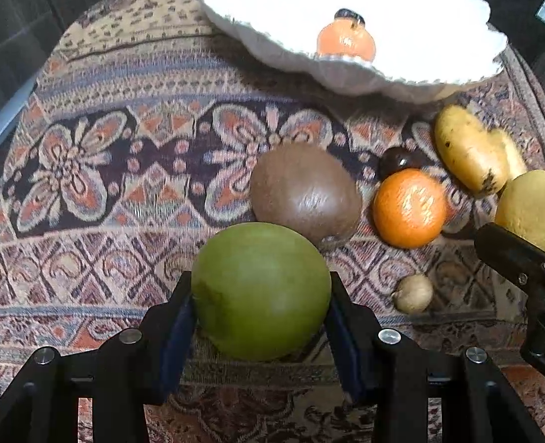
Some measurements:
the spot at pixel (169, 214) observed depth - 6.9 in
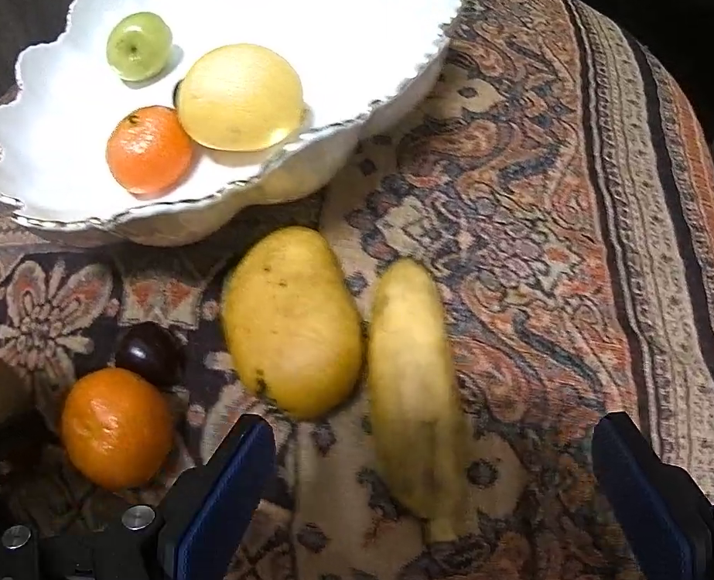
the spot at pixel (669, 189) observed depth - 7.7 in
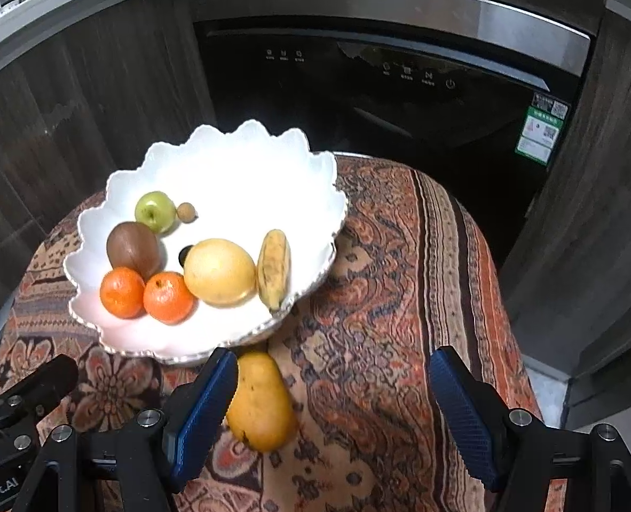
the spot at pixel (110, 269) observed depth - 11.6 in
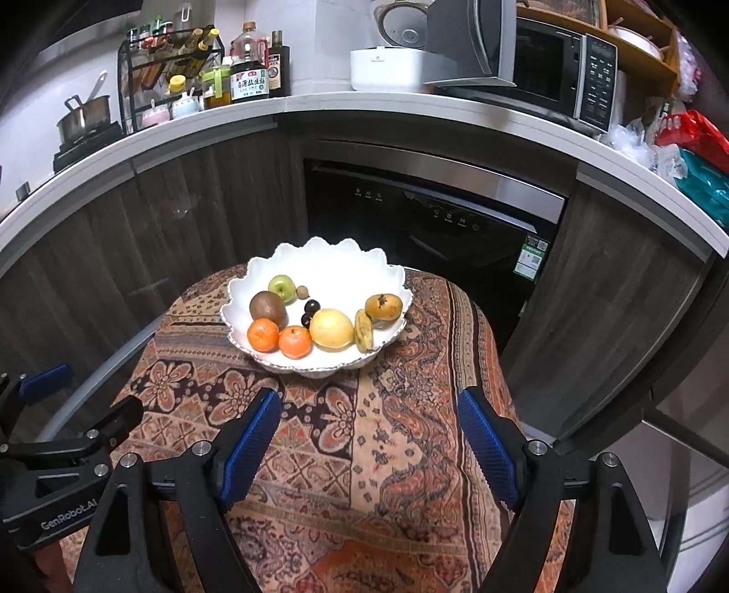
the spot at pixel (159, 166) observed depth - 14.2 in
